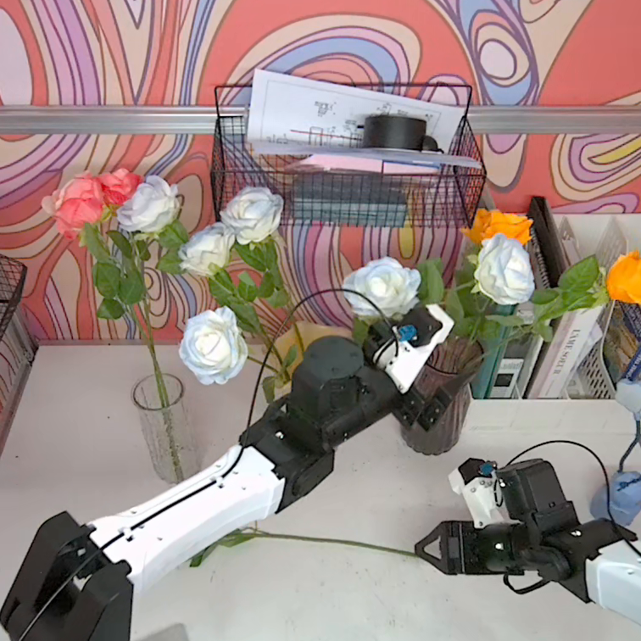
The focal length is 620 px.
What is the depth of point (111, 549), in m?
0.477
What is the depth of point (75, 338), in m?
1.262
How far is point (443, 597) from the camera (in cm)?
90.6
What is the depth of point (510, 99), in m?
0.915
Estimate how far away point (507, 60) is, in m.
0.878
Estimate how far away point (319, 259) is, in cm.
113.2
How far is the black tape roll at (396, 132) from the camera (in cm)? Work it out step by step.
Edge pixels: (364, 129), (429, 134)
Actual size ≈ 8.8 cm
Size in the image = √((429 − 364)² + (134 − 129)²) = 65 px
Depth = focal length × actual size ÷ size in the image = 620 × 8.8 ÷ 65 = 83.9 cm
